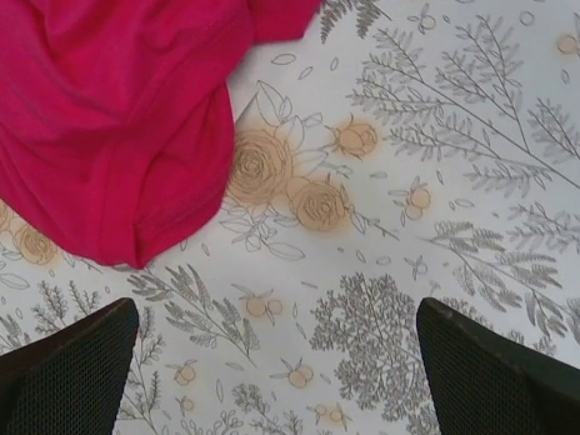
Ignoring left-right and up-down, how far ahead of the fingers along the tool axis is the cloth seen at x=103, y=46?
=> The fingertips would draw even with the cloth seen at x=103, y=46 after a forward move of 5.3 inches.
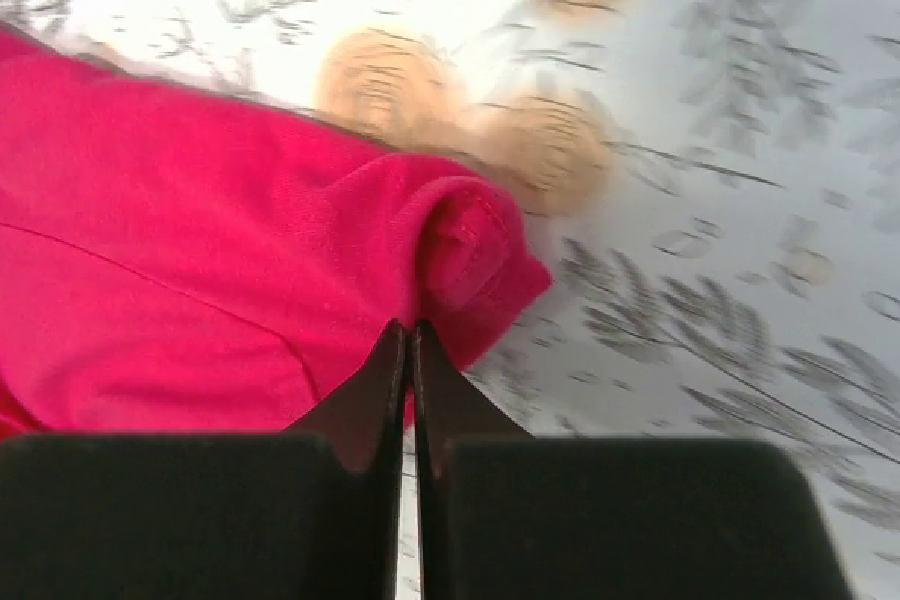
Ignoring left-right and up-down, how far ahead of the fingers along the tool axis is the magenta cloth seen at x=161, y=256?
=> The fingertips would draw even with the magenta cloth seen at x=161, y=256 after a forward move of 1.3 inches.
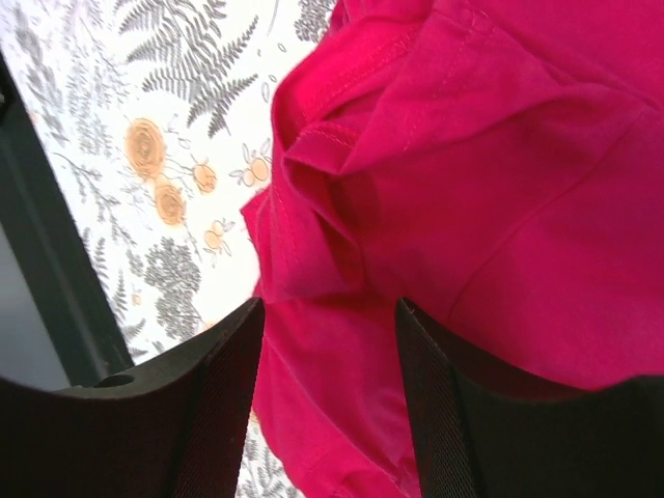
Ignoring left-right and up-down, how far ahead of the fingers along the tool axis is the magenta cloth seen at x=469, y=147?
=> The fingertips would draw even with the magenta cloth seen at x=469, y=147 after a forward move of 1.3 inches.
